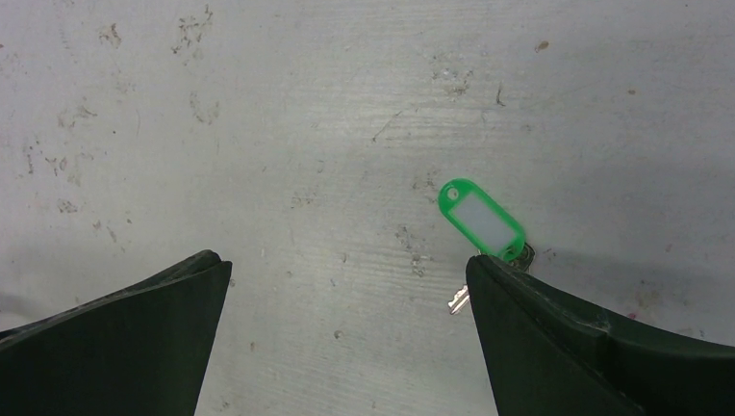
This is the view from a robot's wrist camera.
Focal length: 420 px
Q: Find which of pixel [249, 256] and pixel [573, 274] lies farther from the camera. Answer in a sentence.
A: Pixel [249, 256] is further away.
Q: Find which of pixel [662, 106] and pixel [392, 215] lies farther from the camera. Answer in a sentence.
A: Pixel [392, 215] is further away.
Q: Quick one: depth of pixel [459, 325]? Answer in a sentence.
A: I'd estimate 220 mm.
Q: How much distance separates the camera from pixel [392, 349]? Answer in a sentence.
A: It's roughly 235 mm from the lens.
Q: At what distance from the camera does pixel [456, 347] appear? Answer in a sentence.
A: That's 222 mm.
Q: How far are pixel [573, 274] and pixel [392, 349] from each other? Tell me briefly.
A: Roughly 102 mm in a straight line.
